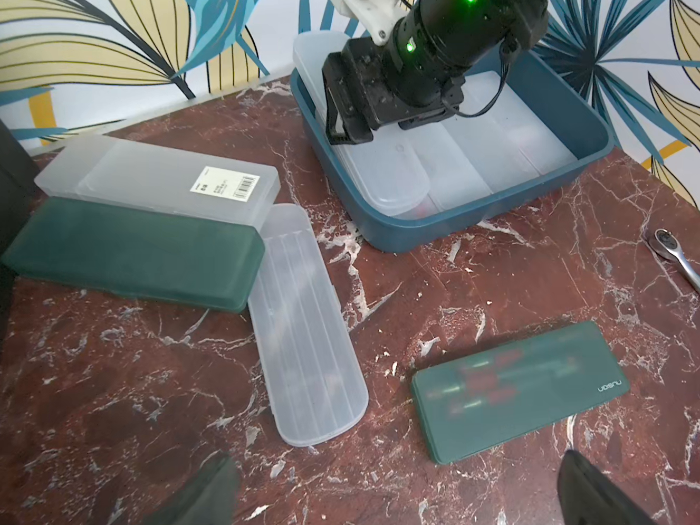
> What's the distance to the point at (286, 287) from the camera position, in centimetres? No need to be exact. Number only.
35
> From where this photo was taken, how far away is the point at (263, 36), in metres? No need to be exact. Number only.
0.51
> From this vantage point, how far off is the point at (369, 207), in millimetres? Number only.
322
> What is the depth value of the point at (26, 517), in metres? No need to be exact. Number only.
0.27
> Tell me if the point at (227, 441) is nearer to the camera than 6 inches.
Nope.
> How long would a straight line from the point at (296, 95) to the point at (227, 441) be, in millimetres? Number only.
315
